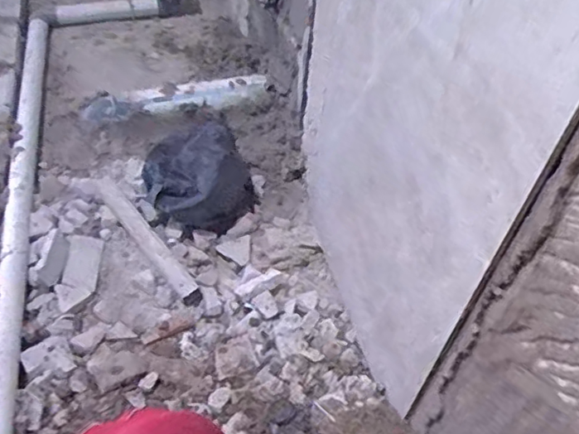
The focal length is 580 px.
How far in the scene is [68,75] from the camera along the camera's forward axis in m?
1.583

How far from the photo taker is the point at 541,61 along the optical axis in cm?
44.4

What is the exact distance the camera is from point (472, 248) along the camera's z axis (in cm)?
57.5

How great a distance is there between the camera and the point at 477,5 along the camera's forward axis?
509 mm

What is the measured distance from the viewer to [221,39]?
1.697m

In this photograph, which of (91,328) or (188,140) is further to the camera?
(188,140)

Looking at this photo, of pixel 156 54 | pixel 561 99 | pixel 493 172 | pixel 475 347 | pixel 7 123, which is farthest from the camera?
pixel 156 54

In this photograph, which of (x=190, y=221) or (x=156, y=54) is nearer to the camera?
(x=190, y=221)

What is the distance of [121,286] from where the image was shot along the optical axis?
1.074m

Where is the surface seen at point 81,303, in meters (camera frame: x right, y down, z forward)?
(-0.383, 0.160, 1.044)

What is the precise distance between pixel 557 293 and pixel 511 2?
24.1 cm

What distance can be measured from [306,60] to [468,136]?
1.941ft

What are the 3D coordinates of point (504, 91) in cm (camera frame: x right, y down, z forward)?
(18.1, -10.6, 49.5)

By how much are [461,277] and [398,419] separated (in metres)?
0.318

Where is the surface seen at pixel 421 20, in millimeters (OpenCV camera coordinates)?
(137, -205, 606)

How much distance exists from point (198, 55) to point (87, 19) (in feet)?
1.659

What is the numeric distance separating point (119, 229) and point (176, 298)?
0.738 ft

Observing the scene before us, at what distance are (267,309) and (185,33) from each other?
1.064 metres

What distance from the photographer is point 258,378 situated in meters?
0.934

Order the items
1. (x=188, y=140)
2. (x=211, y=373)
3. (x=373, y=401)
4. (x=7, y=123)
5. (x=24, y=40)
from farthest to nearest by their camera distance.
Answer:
(x=24, y=40) > (x=7, y=123) > (x=188, y=140) > (x=211, y=373) > (x=373, y=401)

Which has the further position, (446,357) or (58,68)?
(58,68)

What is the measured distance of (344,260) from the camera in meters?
0.988

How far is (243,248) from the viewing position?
3.709 ft
